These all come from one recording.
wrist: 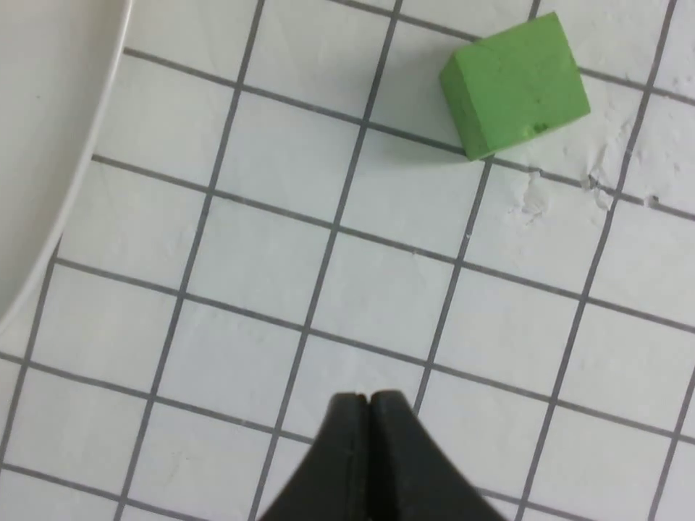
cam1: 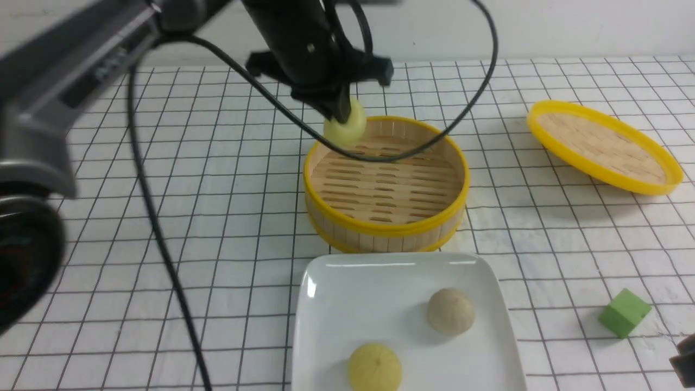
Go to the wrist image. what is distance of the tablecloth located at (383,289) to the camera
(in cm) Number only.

24.9

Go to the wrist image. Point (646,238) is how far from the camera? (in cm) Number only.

25.0

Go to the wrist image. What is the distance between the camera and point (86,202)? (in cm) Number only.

24.8

